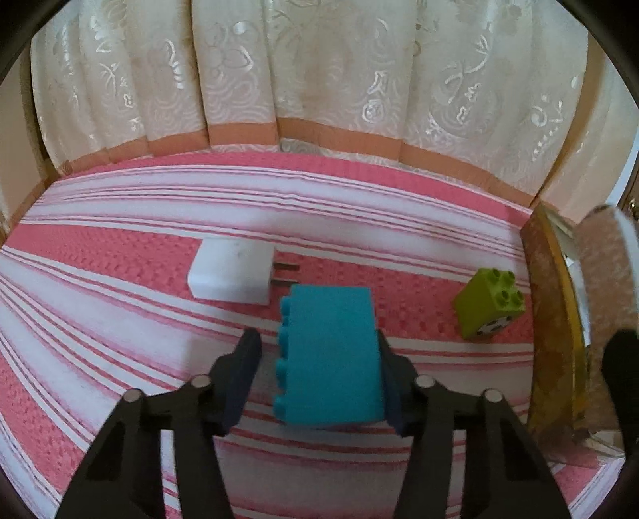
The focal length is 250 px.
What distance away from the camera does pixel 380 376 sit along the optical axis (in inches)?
3.54

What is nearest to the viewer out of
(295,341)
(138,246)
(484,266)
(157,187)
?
(295,341)

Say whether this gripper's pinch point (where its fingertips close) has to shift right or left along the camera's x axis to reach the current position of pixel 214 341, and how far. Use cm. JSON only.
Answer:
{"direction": "left", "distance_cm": 5.4}

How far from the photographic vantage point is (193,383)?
7.2 cm

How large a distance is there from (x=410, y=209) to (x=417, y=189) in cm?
4.8

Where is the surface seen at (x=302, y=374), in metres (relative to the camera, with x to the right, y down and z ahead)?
(-0.004, 0.039, 0.089)

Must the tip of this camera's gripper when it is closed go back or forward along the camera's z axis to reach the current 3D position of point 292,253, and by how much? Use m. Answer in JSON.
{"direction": "forward", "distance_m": 0.039}

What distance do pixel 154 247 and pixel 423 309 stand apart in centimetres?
20.3

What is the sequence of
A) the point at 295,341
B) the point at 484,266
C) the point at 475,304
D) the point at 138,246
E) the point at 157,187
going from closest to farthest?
the point at 295,341, the point at 475,304, the point at 138,246, the point at 484,266, the point at 157,187

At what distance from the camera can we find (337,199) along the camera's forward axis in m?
0.22

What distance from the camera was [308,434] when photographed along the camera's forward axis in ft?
0.32

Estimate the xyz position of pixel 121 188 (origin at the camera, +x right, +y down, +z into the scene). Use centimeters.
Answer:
(-23.3, -10.3, 21.7)

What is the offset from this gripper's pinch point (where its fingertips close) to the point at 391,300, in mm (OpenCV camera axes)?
(51, -17, 21)

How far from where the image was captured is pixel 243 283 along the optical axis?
125 mm

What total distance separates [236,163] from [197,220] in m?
0.10

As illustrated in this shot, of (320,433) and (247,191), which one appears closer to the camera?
(320,433)

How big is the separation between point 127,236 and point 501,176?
47.4 centimetres

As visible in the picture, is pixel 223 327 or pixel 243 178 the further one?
pixel 243 178

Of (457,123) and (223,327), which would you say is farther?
(457,123)

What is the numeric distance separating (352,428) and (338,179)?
223 millimetres

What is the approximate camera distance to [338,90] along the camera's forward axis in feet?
0.70

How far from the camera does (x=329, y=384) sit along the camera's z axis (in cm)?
8.7

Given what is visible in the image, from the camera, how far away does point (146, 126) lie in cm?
22.9

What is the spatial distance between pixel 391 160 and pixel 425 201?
0.270 ft

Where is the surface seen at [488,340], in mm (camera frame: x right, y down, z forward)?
(124, 48, 135)

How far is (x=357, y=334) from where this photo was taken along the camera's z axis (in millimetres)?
101

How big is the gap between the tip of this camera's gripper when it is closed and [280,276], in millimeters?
46
